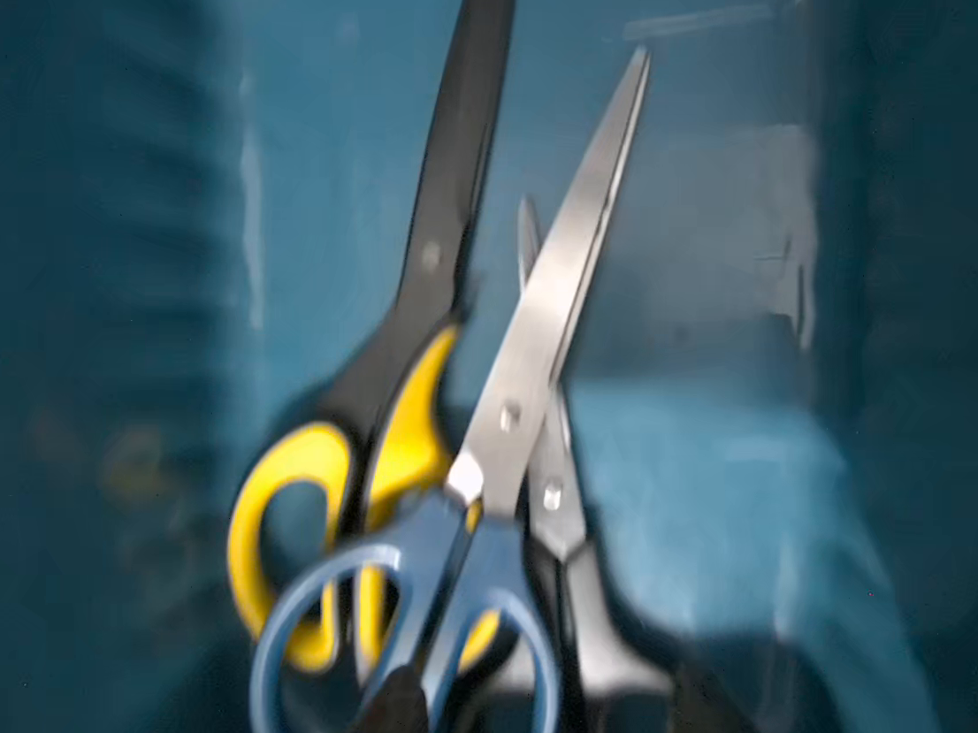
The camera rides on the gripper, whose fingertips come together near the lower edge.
Check whether the dark-blue scissors seen at (451, 562) sits less than 8 centimetres away from the jaw tips.
Yep
